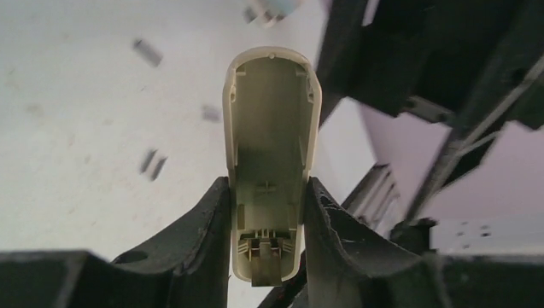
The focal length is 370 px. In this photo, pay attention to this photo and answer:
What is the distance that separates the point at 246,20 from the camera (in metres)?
0.508

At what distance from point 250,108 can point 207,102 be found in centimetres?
30.4

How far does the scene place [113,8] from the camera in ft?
1.110

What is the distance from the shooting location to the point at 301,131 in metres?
0.124

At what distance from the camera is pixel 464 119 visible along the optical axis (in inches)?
6.52

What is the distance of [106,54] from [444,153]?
290mm

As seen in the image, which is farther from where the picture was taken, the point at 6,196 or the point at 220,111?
the point at 220,111

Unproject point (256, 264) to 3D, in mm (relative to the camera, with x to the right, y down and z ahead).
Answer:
(-6, 40, 135)

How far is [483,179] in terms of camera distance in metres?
0.749

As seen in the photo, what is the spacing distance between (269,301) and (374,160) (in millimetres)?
441

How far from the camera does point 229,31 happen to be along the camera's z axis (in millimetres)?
472

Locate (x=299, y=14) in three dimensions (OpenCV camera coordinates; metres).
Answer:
(0.049, -0.248, 0.644)

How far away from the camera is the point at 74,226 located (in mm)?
276

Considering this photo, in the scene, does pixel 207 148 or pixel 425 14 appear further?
pixel 207 148

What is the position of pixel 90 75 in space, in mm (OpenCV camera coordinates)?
(-154, -67, 308)

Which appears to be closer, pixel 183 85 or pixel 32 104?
pixel 32 104

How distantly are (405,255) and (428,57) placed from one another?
16.7 centimetres

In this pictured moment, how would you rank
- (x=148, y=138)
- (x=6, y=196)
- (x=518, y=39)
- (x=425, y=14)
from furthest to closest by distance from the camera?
(x=148, y=138) → (x=6, y=196) → (x=425, y=14) → (x=518, y=39)

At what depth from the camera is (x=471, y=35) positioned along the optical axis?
185 mm

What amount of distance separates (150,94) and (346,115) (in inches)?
17.61

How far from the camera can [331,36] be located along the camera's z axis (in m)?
0.191

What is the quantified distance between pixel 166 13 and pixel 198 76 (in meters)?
0.075

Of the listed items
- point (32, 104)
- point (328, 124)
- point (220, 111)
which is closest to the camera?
point (32, 104)
